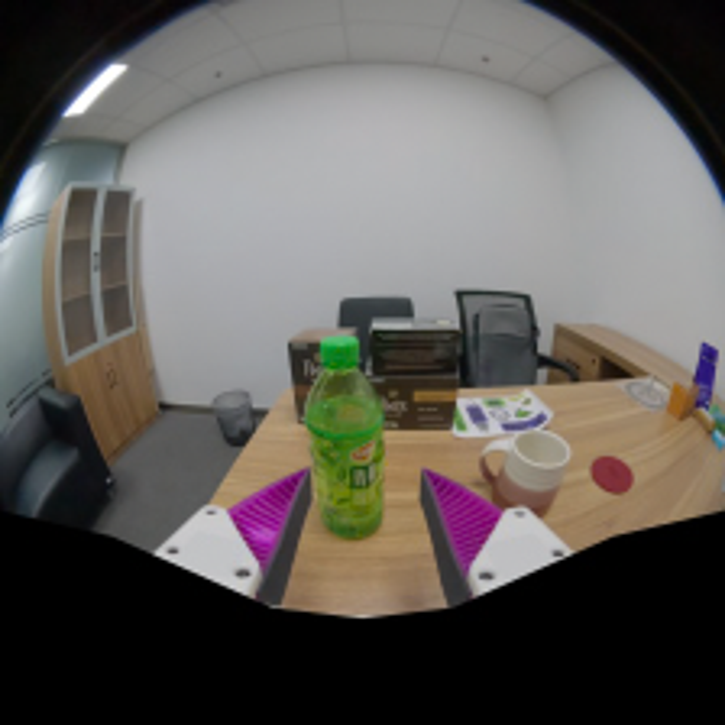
1. Give me the range from the camera to point (532, 409).
(1) 0.28 metres
(2) 0.09 metres
(3) 0.16 metres
(4) 0.50 metres
4
2. Please give distance of point (312, 590) from point (470, 561).
(1) 0.22 metres
(2) 0.35 metres
1
3. Which is the more distant of point (312, 590) and point (555, 299)?
(1) point (312, 590)
(2) point (555, 299)
2
4. How far away does point (134, 415) sit from the point where this was shot?
(1) 0.66 metres
(2) 1.73 metres
(3) 1.07 metres
2
5. If I'm looking through this camera, how far away is point (328, 244)?
(1) 1.55 metres
(2) 0.85 metres
1
6. what depth is point (263, 237) at
(1) 0.73 metres
(2) 0.34 metres
(3) 1.55 metres
3
7. Point (470, 561) is how far from the camera?
(1) 0.07 metres
(2) 0.04 metres
1
8. What's the as-the-crow-flies distance from point (134, 415) to point (555, 299)?
(1) 1.55 metres
(2) 0.73 metres
(3) 3.31 metres
3
